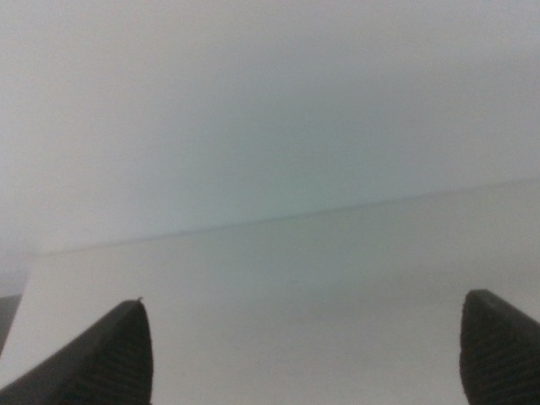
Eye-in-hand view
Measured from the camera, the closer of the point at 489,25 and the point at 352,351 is the point at 352,351.
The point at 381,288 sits 543 millimeters from the camera.
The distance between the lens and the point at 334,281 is 559 millimeters.
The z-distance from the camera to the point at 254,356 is 476 millimeters.
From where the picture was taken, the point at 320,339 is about 488 millimeters away.
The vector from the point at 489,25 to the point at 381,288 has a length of 313 millimeters.
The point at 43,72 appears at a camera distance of 539 millimeters.
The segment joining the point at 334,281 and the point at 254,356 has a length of 131 millimeters.
